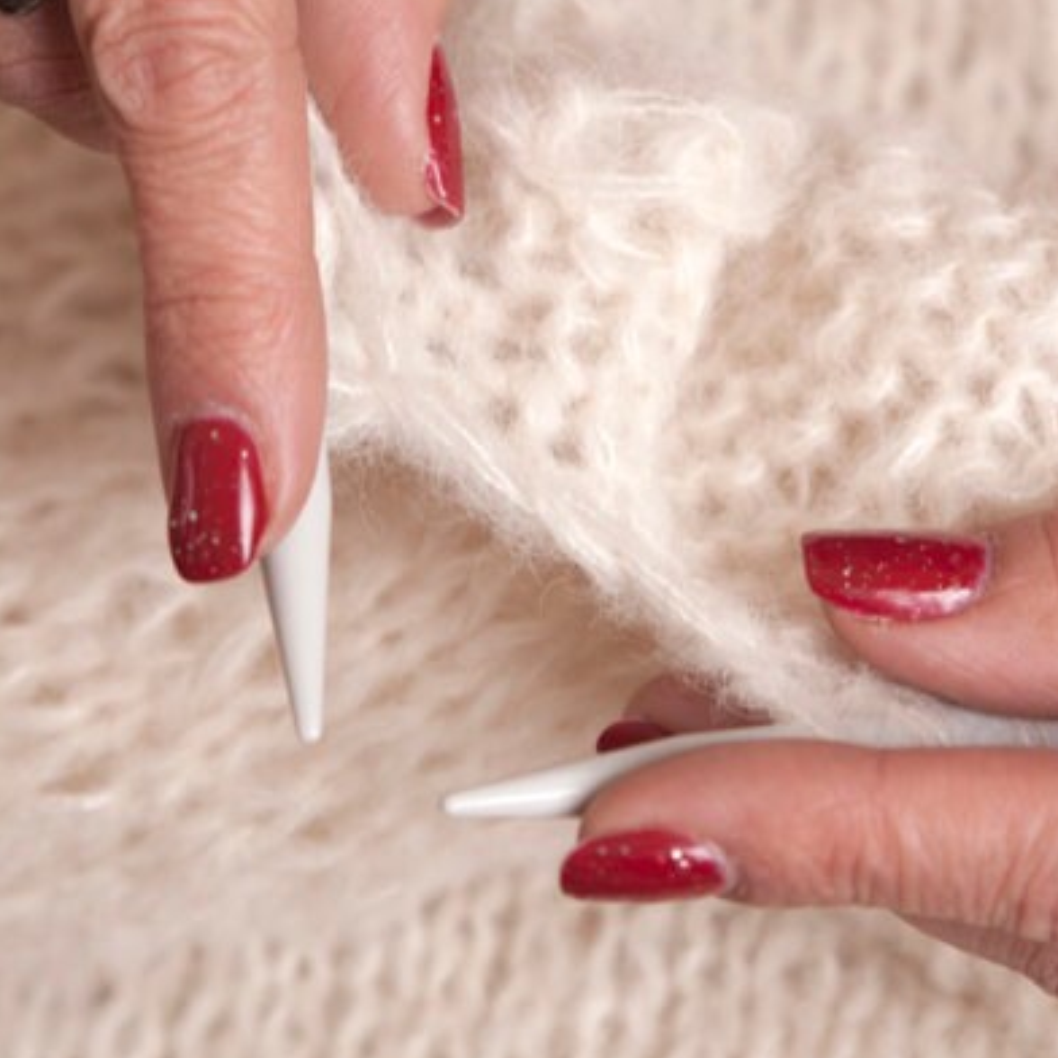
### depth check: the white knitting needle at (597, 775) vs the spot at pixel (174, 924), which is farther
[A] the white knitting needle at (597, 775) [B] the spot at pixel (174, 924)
[B]

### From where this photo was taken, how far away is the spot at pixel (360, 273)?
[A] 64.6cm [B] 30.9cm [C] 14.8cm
[B]

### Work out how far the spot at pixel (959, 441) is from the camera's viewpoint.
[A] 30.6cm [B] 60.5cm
[A]

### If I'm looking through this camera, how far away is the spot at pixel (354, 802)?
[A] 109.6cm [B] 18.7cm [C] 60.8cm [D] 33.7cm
[D]

